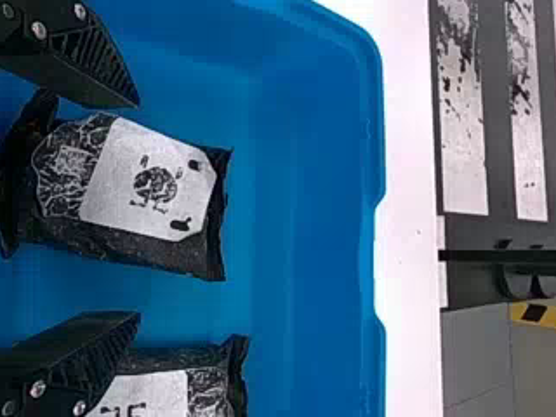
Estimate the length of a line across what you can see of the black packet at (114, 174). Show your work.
Physical size ≈ 7.7 cm
Edges: (105, 260), (121, 118)
Size in pixels = √((121 - 105)² + (260 - 118)²) = 143 px
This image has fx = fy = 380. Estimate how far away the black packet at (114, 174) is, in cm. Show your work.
Distance = focal length × physical size / size in pixels = 380 × 7.7 / 143 = 20.5 cm
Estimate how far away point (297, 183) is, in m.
0.296
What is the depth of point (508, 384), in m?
1.872
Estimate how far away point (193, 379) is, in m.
0.211
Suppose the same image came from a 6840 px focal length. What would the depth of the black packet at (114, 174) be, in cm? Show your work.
Distance = focal length × physical size / size in pixels = 6840 × 7.7 / 143 = 368.3 cm
